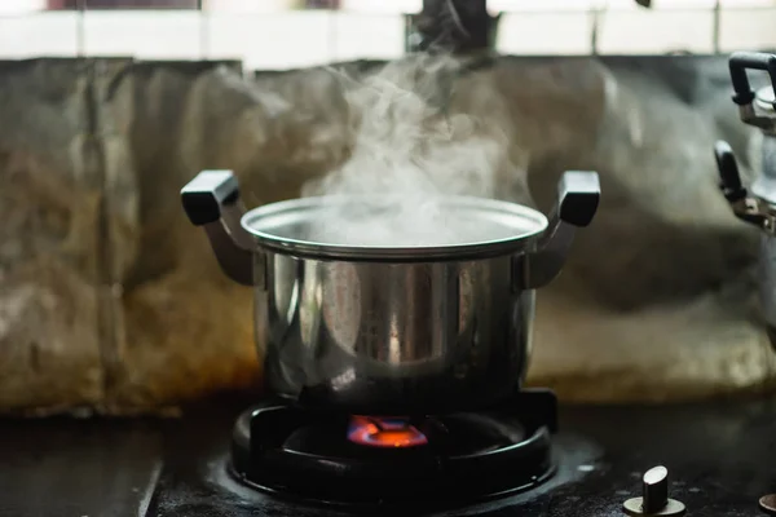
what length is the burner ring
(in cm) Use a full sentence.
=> Lengthwise, the burner ring comes in at around 24.6 cm.
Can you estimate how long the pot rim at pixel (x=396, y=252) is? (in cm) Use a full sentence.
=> Based on the photo, the length of the pot rim at pixel (x=396, y=252) is estimated at 22.5 cm.
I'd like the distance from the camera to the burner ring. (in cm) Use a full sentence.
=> The camera depth at the burner ring is 116.2 cm.
